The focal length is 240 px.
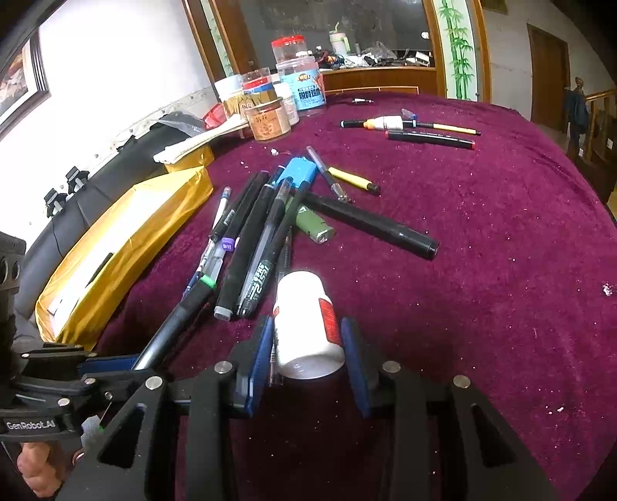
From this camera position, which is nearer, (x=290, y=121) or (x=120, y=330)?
(x=120, y=330)

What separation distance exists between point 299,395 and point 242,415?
6.1 cm

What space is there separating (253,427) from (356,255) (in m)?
0.140

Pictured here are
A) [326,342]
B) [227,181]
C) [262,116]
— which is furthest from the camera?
[262,116]

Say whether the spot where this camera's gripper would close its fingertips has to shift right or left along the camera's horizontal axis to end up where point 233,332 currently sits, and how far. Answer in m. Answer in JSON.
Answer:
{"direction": "left", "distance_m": 0.053}

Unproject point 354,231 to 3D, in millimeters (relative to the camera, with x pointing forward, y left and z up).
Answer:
(200, -40, 24)

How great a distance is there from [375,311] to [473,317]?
0.220 ft

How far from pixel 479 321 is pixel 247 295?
158 millimetres

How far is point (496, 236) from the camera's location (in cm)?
15.7

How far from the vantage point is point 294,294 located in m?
0.128

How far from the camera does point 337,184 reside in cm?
24.0

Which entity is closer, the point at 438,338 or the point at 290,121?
the point at 438,338

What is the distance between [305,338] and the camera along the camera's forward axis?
10.3cm

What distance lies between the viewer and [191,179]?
279 millimetres

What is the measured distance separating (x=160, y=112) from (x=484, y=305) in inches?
75.60

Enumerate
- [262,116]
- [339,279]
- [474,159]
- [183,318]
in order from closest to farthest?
[183,318]
[339,279]
[474,159]
[262,116]

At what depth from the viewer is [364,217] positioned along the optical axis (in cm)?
19.0

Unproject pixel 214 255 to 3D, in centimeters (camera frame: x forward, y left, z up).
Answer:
(20.8, 8.6, 0.4)

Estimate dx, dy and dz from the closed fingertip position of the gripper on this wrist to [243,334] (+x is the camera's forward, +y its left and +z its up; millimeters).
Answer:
(24, 45, -16)

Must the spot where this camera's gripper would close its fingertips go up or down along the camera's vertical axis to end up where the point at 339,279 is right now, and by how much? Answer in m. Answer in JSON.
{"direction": "up", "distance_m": 0.022}

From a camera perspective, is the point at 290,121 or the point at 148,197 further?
the point at 290,121

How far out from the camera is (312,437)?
9.9 cm

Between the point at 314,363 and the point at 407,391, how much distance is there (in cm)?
5.0

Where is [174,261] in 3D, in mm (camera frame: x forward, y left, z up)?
(233, 147, -2)

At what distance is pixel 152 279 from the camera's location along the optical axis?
221mm

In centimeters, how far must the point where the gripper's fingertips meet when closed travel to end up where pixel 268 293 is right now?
5.4

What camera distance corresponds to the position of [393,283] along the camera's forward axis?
0.156 metres
